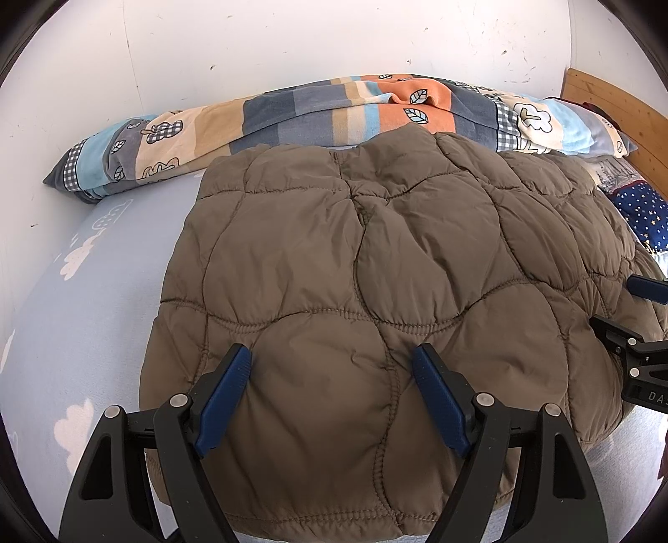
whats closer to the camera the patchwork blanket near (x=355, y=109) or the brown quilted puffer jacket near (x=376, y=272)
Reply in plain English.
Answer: I'd say the brown quilted puffer jacket.
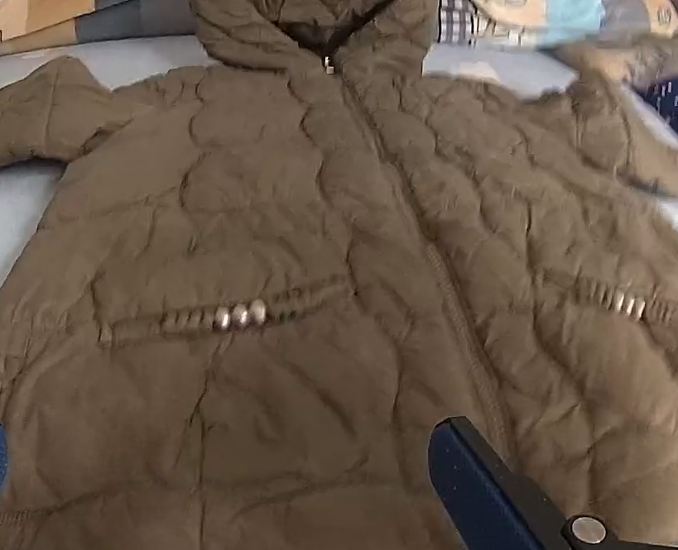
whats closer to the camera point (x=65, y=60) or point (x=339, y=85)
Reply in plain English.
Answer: I'd say point (x=65, y=60).
